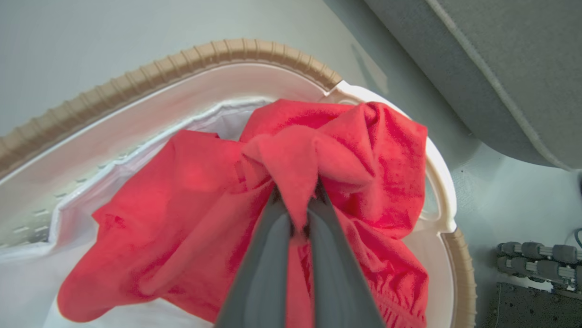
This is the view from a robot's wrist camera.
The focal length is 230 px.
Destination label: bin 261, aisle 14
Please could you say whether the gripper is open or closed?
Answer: The gripper is closed, pinching some fabric.
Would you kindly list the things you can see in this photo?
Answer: I can see a red cloth, a basket with a white liner, gripper fingers, a grey object at the upper right and a black object at the lower right.
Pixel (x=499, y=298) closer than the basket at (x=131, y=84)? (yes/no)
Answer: No
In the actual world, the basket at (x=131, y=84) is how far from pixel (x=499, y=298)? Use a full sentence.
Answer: The vector from the basket at (x=131, y=84) to pixel (x=499, y=298) has a length of 18.4 in.
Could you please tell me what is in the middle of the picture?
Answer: A red cloth
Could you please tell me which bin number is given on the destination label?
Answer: Bin 261
